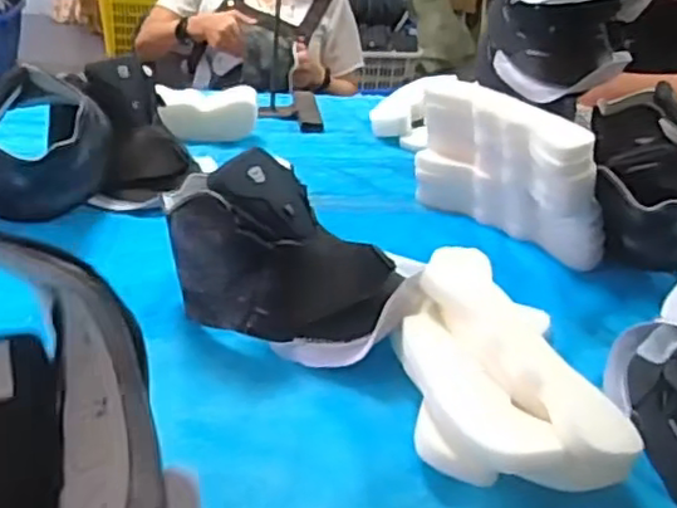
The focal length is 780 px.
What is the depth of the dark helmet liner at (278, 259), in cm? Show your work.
Edge pixels: (169, 196), (372, 348)
Real size ≈ 26.0 cm
Size in the image = √((372 - 169)² + (348 - 196)²) = 254 px
Depth = focal length × real size / size in the image = 780 × 26.0 / 254 = 79.8 cm
